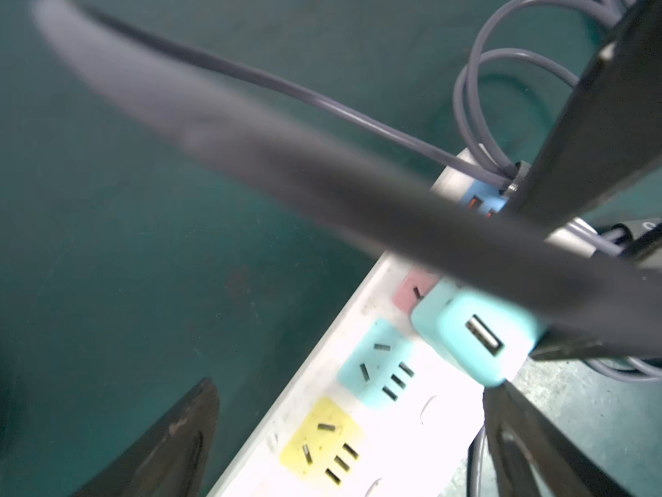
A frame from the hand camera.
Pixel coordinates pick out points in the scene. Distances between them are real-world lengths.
**How far does the point at (305, 353) sit from the point at (228, 196)? Answer in a sentence.**
That's roughly 9.8 cm.

**How far does the point at (170, 237) sit from the point at (515, 481)? Answer in a sentence.**
That's roughly 18.6 cm.

**How far does the point at (523, 359) sit from the point at (39, 476)? Answer in a sentence.**
That's roughly 24.5 cm.

**How far away does the point at (523, 359) sit from the point where this was shot? Tell me briefly.**
Somewhere near 8.5 cm.

**What's the z-distance of the point at (515, 481) from the camera? Tell me briefly.**
About 8.1 cm from the camera.

**Are the camera and the point at (141, 166) less than 8 cm apart? Yes or no?**
No.

**How far away from the viewer does the point at (228, 196) sit? Answer in a sentence.**
The camera is 16.9 cm from the point at (228, 196).

**Please report the distance between the lens and the point at (305, 353). Answer in a sentence.**
The camera is 15.9 cm from the point at (305, 353).

